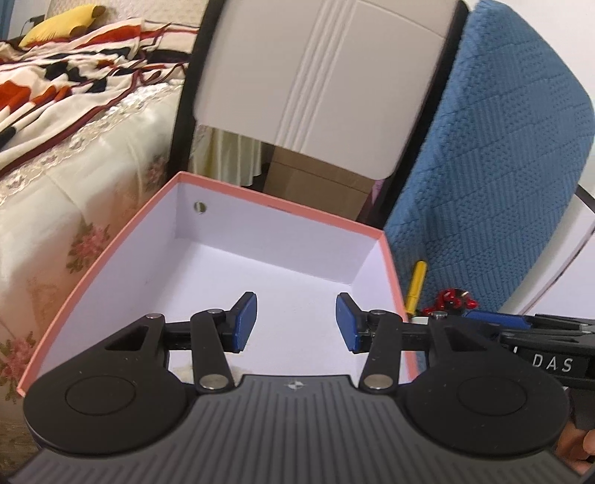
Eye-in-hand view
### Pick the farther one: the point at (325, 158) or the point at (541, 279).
the point at (541, 279)

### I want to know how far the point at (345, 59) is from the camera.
roughly 31.2 cm

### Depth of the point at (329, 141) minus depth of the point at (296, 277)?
roughly -7.0 cm

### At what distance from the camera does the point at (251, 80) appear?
roughly 32.9 cm

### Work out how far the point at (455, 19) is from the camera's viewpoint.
roughly 26.2 cm

